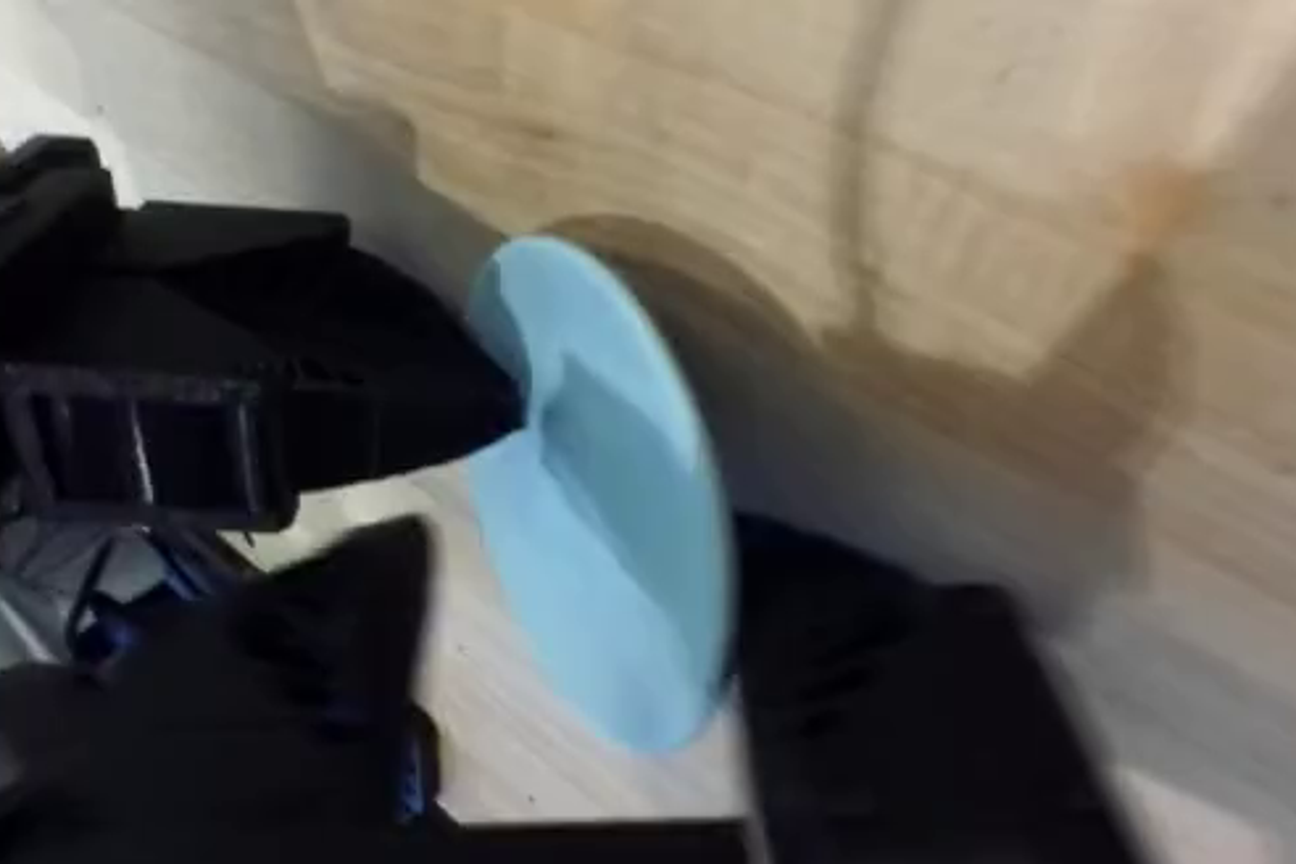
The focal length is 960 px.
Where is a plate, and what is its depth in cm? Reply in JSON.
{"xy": [607, 528], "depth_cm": 21.2}
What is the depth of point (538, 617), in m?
0.252
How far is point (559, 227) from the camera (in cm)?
20.9
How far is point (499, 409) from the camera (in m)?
0.221
